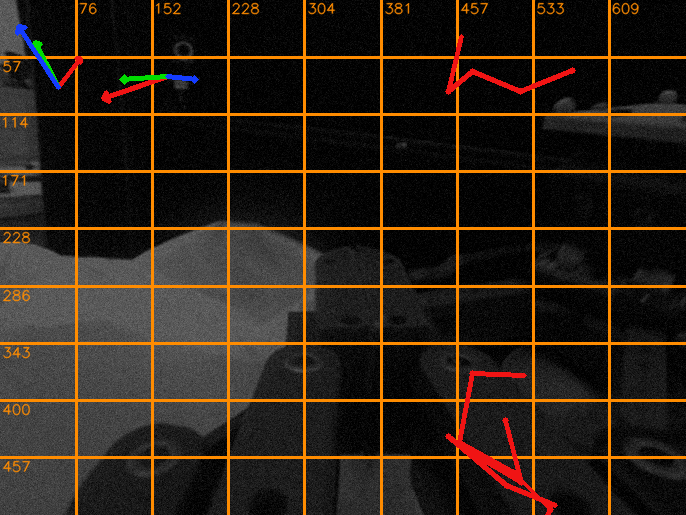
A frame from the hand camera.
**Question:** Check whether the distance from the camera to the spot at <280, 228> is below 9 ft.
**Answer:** yes

